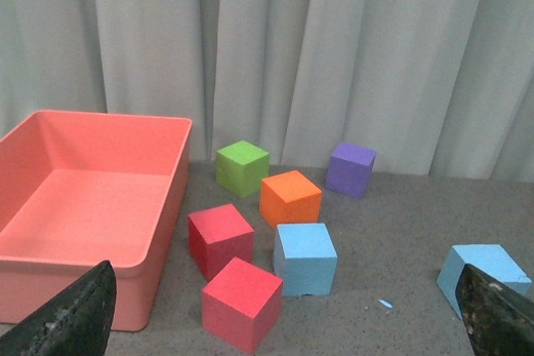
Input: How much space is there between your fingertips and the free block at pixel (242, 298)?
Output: About 0.298m from the free block at pixel (242, 298).
